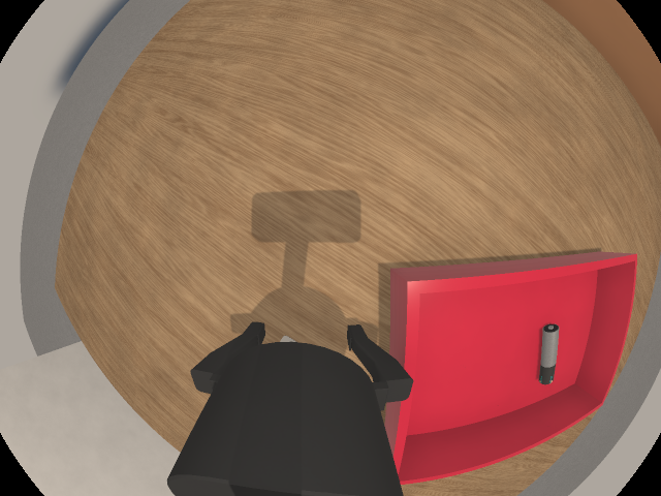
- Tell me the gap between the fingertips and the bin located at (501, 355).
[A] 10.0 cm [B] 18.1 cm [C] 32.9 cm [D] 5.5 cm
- B
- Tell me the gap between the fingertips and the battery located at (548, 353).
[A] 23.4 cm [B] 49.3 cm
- A
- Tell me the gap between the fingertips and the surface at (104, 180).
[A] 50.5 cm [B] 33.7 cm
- B
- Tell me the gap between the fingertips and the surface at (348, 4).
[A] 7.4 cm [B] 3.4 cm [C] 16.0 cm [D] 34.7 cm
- D
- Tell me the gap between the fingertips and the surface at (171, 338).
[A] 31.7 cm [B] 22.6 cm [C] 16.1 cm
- C
